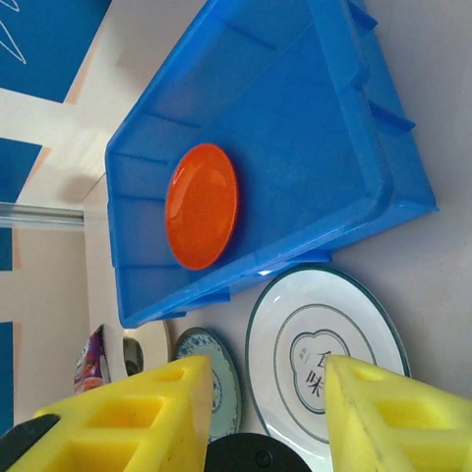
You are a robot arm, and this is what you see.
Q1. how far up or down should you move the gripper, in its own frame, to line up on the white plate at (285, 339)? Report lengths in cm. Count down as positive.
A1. 18.5

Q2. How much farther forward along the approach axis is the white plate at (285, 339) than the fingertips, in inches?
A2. 8.6

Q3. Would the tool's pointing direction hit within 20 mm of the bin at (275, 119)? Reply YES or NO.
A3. YES

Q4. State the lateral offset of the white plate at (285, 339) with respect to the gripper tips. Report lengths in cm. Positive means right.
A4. 1.8

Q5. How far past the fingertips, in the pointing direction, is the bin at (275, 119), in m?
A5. 0.341

